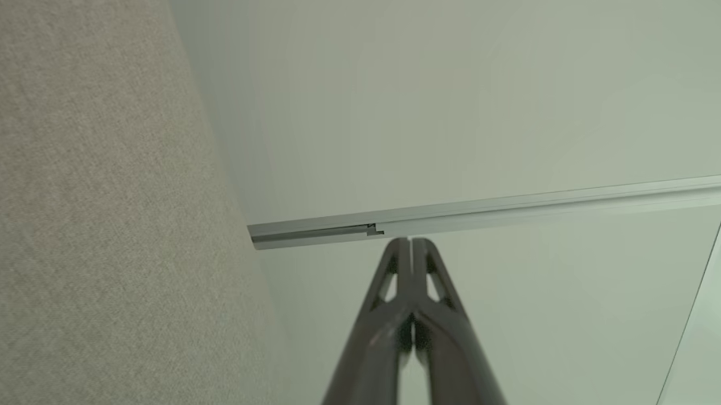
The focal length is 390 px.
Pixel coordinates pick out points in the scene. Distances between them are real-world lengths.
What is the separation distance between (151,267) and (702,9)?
82.0 centimetres

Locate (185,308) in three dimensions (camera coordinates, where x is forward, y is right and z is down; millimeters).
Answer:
(282, -117, 72)

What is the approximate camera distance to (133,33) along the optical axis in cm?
27.7

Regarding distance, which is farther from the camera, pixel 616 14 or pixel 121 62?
pixel 616 14

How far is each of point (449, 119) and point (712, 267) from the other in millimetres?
702

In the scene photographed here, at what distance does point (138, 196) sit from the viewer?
0.829ft

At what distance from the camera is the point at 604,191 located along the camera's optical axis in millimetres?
708

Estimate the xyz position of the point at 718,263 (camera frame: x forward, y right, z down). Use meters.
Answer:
(0.755, 0.796, 0.135)

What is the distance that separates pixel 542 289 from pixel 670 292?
1.036ft

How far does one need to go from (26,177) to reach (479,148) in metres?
0.62

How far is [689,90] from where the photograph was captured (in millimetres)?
617

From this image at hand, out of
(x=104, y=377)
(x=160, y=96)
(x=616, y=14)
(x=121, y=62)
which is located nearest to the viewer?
(x=104, y=377)

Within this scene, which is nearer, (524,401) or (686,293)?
(686,293)

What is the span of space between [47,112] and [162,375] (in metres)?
0.15

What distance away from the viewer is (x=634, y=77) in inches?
24.19

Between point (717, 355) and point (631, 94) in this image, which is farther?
point (717, 355)

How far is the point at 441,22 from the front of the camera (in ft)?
1.96

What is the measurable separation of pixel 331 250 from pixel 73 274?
603mm

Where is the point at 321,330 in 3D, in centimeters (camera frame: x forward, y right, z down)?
(87.9, -8.5, 28.4)

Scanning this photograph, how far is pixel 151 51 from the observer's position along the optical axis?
0.29 metres

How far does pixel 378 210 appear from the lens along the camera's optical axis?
748mm

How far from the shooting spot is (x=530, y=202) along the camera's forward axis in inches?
28.59

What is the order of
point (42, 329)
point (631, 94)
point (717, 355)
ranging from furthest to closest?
point (717, 355), point (631, 94), point (42, 329)
